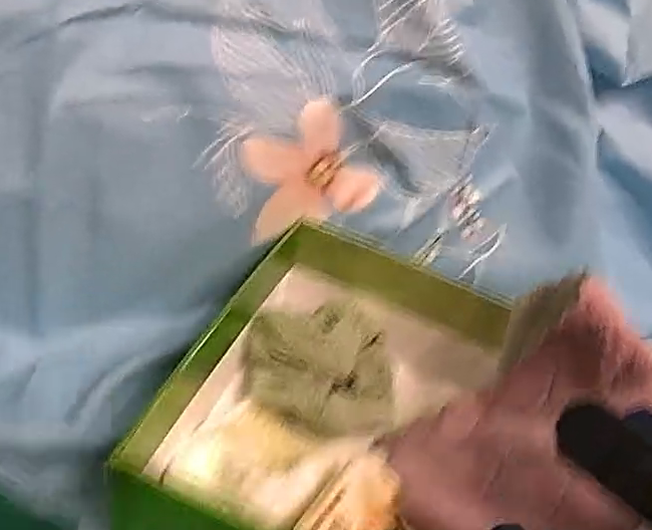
Compared with point (x=77, y=69), point (x=520, y=168) is farther from the lens by 14.9 cm.
The range from the camera to point (x=294, y=137) is 32.6 cm.
Of point (x=210, y=390) and point (x=338, y=215), the lower depth value goes to point (x=210, y=390).
Point (x=294, y=137) and point (x=520, y=168) sit about 18.3 cm from each other.
Measured from the camera, point (x=312, y=298) is 36.6 cm away.
